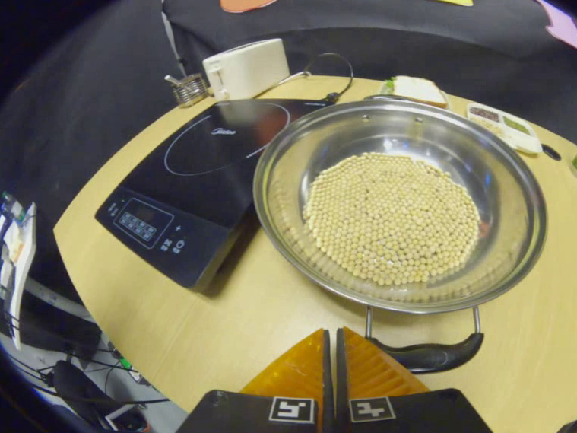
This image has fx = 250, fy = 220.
1. Looking at this photo, what's the depth of the surface at column 524, row 135? I need it in cm. No need to be exact. Just the number.
28
2. Find a wide steel pot and give the pixel. Answer "none" if you can't see it.
column 400, row 201
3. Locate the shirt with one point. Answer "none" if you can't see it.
none
4. Estimate the distance between the camera and the surface at column 161, row 390. I need it in cm. No need to be exact. Just the number.
16
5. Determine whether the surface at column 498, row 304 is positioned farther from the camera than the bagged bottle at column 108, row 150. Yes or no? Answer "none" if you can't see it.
none
